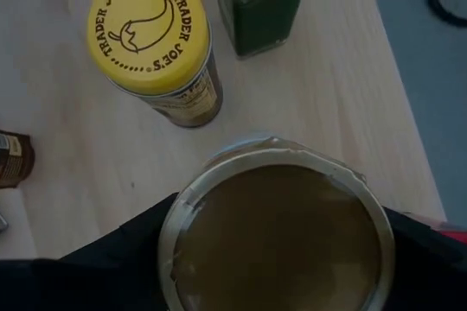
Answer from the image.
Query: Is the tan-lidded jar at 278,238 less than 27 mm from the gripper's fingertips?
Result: nope
